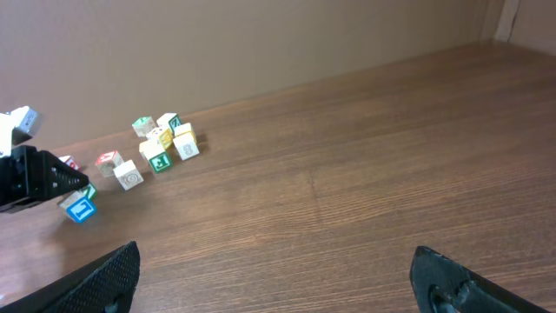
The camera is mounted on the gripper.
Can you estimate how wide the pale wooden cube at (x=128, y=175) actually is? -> 3.0 cm.
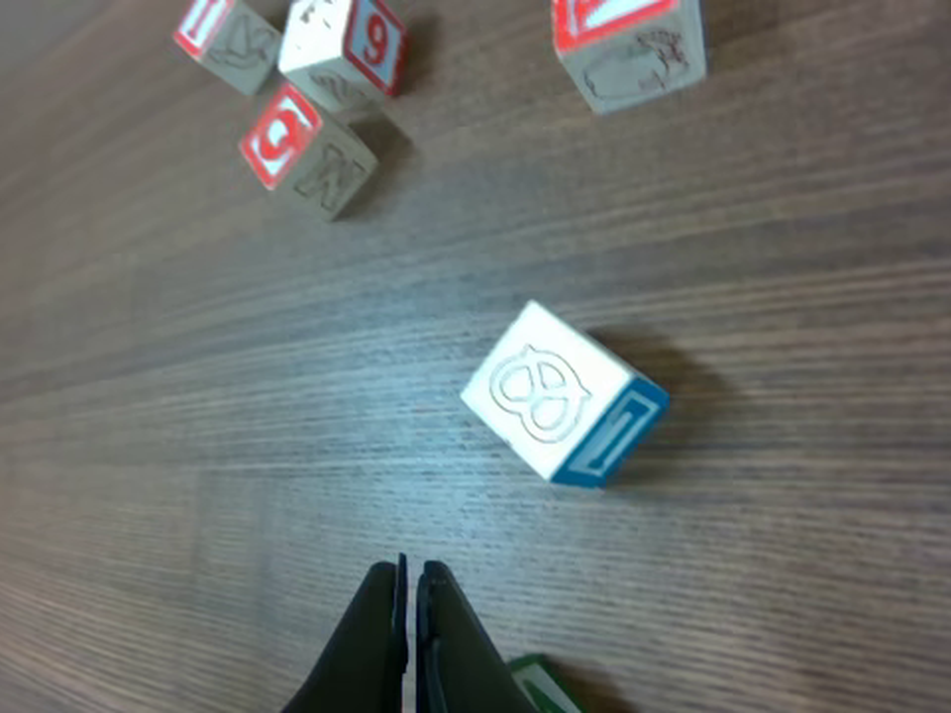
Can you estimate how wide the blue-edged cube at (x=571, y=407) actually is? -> 4.1 cm.
